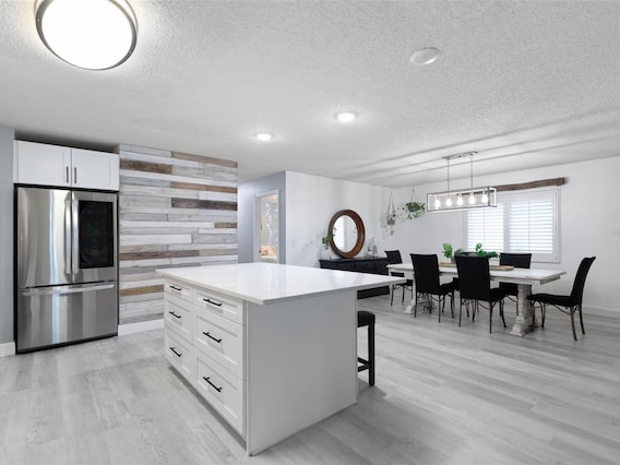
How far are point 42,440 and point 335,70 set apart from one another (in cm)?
299

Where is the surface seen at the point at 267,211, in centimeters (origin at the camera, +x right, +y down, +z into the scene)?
(-108, -54, 817)

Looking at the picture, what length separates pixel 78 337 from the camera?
356cm

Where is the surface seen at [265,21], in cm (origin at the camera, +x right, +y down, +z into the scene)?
(-24, -116, 176)

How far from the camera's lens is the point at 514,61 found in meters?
2.20

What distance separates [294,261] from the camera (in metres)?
5.82

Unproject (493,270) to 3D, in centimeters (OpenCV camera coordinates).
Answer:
(243, 50, 436)

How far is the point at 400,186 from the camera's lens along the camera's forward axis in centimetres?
747

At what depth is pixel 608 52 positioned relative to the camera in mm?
2114

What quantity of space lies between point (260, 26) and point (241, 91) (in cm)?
82

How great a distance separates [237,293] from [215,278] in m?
0.69

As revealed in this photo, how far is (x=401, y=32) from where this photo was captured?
1.87 m

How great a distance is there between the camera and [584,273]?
3.85 metres

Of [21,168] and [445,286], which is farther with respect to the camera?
[445,286]

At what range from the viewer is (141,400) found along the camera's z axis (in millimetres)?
2342

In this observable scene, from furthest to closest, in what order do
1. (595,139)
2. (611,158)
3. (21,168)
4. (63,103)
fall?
(611,158)
(595,139)
(21,168)
(63,103)

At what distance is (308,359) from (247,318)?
534 mm

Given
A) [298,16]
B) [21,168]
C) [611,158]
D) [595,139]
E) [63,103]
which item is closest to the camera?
[298,16]

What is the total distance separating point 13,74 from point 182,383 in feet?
8.63

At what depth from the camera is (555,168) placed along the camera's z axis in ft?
17.8

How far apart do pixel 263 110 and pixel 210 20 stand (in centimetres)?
126

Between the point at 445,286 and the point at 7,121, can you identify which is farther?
the point at 445,286

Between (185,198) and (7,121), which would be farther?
(185,198)
